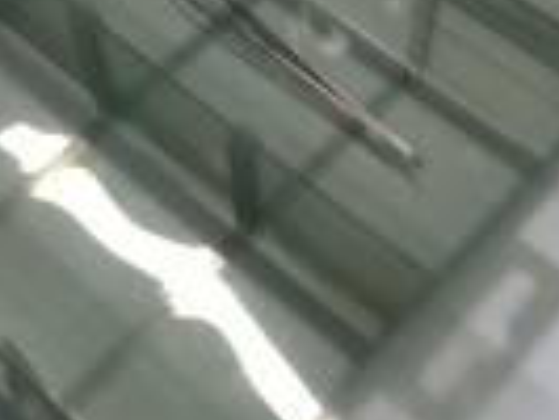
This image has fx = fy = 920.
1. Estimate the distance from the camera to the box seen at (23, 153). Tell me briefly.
Looks like 22.9cm.
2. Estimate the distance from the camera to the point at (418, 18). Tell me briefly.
Looks like 22.5cm.
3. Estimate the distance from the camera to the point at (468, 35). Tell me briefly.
Looks like 21.8cm.
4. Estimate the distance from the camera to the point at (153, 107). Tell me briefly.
Looks like 20.9cm.
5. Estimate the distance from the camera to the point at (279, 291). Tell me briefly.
Looks like 20.9cm.
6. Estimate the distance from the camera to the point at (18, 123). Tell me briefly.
Looks like 23.3cm.
